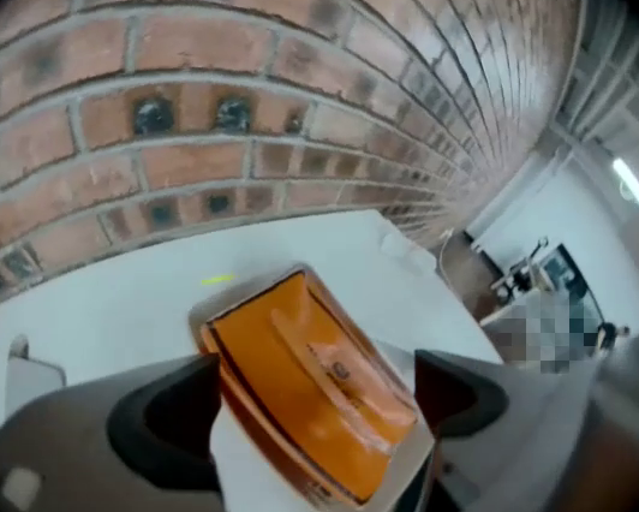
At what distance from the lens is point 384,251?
34.8cm

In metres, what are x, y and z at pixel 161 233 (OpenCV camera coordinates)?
(-0.204, -0.032, 0.189)

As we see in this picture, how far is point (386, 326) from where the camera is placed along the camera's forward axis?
24.0 centimetres

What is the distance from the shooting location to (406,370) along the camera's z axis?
0.669 feet

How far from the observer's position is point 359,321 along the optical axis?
230 mm

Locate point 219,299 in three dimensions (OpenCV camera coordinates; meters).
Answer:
(-0.109, 0.047, 0.176)

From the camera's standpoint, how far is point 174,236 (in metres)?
0.203

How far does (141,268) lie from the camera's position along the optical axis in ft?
0.515

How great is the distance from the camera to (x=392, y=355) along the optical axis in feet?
0.700

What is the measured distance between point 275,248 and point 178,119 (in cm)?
19.2

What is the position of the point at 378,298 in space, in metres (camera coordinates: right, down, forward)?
(0.092, 0.065, 0.267)

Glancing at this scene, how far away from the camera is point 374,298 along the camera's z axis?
0.265 m

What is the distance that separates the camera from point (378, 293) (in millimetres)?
274
